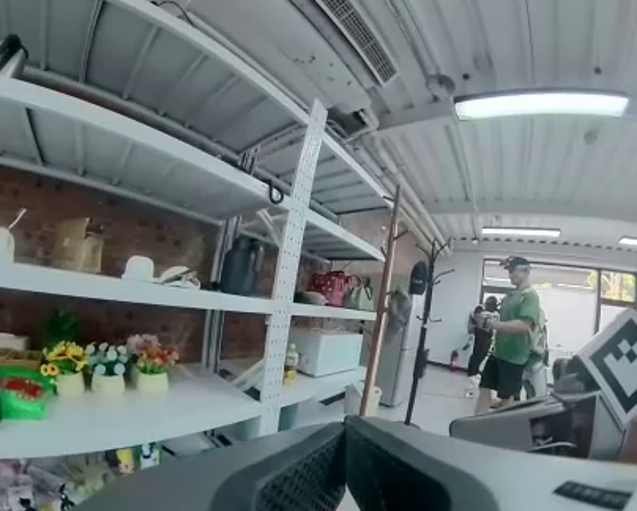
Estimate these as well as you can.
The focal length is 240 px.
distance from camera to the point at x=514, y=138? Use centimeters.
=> Looks like 188.3 cm.
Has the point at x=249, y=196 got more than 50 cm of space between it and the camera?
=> yes
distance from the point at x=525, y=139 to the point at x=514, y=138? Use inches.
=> Close to 4.6 in.
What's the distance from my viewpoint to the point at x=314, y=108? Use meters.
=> It's 1.108 m away.
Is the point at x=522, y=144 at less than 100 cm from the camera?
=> no
